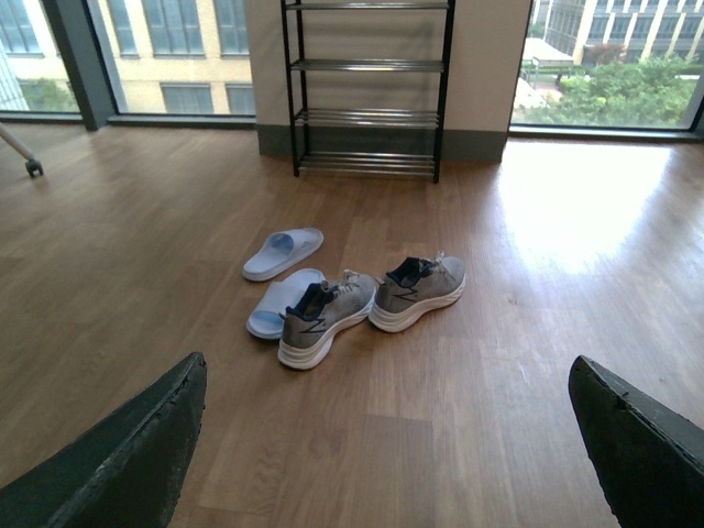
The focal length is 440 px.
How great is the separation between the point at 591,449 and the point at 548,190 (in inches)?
59.97

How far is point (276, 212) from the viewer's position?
1.324 m

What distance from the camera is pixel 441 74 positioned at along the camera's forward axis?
55.34 inches

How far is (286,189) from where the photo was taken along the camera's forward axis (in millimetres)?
1469

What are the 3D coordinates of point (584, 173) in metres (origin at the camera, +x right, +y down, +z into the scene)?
(0.846, -0.350, 1.584)

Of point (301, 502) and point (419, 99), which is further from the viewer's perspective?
point (419, 99)

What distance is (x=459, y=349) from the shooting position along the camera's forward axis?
0.815 meters

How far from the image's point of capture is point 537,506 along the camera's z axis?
571 mm

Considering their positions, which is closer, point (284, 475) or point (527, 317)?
point (284, 475)

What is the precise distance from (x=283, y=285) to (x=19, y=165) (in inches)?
55.00

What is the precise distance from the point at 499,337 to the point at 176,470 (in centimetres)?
82.8

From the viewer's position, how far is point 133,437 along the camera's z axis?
7.2 cm

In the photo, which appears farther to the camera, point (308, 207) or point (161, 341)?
point (308, 207)

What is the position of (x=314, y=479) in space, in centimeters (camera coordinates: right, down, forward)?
(-5.3, 29.2, 60.7)

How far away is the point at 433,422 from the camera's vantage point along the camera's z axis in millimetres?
680

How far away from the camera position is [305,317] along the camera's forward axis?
78.4cm

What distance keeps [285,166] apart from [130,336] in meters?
0.968
